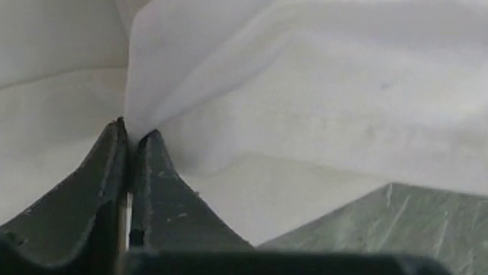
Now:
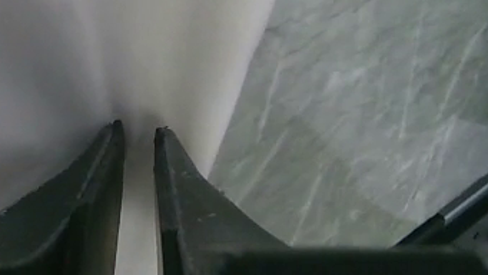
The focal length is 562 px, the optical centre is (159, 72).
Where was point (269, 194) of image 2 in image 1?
[404, 239]
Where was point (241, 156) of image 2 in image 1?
[376, 218]
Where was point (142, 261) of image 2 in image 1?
out of view
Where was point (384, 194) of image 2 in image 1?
out of view
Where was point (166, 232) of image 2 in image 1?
on the gripper
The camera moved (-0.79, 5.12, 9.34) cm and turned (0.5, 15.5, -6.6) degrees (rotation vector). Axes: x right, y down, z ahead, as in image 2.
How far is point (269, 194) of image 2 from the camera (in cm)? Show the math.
In image 1: (404, 239)
Lens distortion: small
With the camera's turn undone = (404, 239) rotated by (-0.5, -15.5, 6.6) degrees = (220, 249)
Disparity in y = 249 - 194 = 55 px
Pixels from centre = 249 - 72 = 177 px
Depth = (focal length * move down - pixels from centre * move ahead) / disparity = (562 * 5.12 - 177 * 9.34) / 55 = (2877.44 - 1653.18) / 55 = 1224.26 / 55 = 22.3 cm
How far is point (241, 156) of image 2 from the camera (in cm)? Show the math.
In image 1: (376, 218)
Lens distortion: small
With the camera's turn undone = (376, 218) rotated by (-0.5, -15.5, 6.6) degrees = (198, 229)
Disparity in y = 229 - 156 = 73 px
Pixels from centre = 229 - 72 = 157 px
Depth = (focal length * move down - pixels from centre * move ahead) / disparity = (562 * 5.12 - 157 * 9.34) / 73 = (2877.44 - 1466.38) / 73 = 1411.06 / 73 = 19.3 cm
